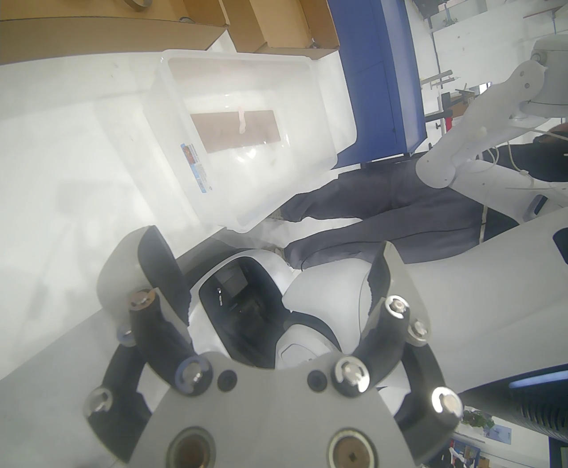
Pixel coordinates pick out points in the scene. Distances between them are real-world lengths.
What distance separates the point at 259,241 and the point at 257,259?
0.431m

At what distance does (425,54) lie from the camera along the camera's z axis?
4544 millimetres

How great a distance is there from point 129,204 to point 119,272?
0.690 ft

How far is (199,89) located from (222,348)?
70.6 centimetres

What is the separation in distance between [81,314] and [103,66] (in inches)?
11.12

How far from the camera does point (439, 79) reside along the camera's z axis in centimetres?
508.4

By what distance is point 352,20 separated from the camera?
657mm

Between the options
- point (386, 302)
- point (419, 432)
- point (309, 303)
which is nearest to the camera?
point (419, 432)

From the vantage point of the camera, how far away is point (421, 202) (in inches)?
26.81

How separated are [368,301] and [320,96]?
1.244ft

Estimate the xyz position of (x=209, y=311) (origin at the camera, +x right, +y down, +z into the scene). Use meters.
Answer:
(-0.218, 0.255, 0.691)

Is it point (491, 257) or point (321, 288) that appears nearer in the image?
point (491, 257)

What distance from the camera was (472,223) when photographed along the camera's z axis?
575 millimetres

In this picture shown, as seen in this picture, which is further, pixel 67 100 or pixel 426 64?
pixel 426 64

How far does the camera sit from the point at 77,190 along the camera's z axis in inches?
8.47

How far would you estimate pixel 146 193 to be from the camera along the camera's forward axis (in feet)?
0.866

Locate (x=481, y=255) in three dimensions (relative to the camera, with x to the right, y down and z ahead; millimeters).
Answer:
(334, 34, 326)

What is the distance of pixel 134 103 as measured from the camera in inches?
10.04

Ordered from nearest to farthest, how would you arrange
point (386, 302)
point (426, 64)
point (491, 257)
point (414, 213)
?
point (386, 302) → point (491, 257) → point (414, 213) → point (426, 64)

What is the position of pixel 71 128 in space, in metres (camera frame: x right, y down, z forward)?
(-0.218, -0.113, 0.210)

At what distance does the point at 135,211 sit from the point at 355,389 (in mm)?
287

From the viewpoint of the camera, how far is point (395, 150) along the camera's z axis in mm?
775

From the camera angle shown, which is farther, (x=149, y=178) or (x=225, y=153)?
(x=225, y=153)
